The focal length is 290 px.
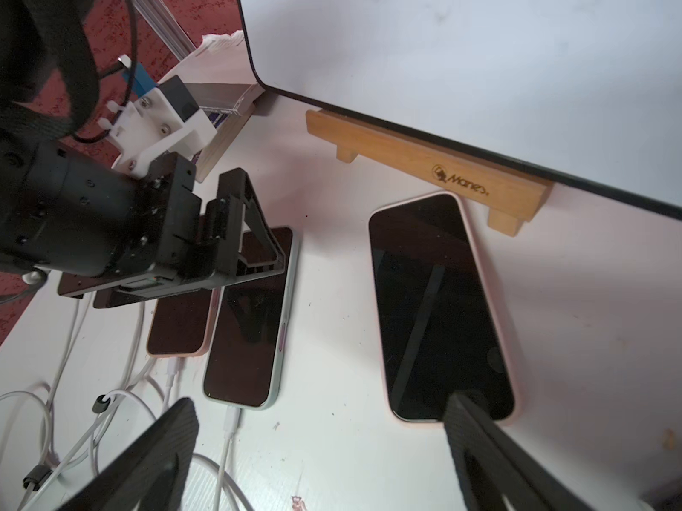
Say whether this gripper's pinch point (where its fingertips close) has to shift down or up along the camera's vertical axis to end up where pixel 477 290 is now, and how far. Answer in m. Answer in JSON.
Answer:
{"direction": "up", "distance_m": 0.028}

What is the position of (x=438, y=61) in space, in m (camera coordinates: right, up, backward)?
(0.056, 0.105, -0.172)

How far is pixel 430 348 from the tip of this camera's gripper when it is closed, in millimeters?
117

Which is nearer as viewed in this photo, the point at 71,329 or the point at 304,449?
the point at 304,449

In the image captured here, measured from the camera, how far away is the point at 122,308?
333 mm

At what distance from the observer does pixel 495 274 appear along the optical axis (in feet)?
0.676

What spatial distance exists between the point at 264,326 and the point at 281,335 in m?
0.018

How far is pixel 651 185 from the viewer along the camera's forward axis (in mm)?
141

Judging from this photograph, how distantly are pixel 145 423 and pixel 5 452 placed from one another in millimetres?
234

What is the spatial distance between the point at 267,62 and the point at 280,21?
0.047 metres

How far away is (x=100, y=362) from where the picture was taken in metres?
0.312

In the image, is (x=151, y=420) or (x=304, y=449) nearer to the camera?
(x=304, y=449)

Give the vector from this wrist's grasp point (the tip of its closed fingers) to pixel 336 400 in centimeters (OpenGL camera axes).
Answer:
(0.4, -4.8, -11.3)

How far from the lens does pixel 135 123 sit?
18.6 cm

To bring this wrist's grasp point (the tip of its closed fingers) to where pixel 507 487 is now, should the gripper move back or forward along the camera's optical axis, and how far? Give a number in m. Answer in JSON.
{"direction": "back", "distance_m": 0.025}

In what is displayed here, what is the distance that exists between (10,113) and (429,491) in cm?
26.8

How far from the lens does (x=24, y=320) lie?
0.413 meters

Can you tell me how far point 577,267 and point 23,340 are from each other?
66.0 cm

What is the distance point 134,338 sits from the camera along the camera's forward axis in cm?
30.2

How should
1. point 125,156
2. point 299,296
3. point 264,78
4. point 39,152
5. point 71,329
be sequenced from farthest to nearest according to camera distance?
point 71,329, point 264,78, point 299,296, point 125,156, point 39,152

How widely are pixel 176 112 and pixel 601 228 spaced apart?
0.291 metres

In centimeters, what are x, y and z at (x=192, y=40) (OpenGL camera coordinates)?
(-33.0, 44.5, -60.6)

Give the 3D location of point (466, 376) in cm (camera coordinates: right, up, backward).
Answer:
(7.4, -6.8, -18.0)

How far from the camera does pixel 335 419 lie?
0.204 metres

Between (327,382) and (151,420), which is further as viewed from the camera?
(151,420)

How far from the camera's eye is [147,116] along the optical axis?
7.42 inches

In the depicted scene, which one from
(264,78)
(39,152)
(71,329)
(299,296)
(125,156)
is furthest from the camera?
(71,329)
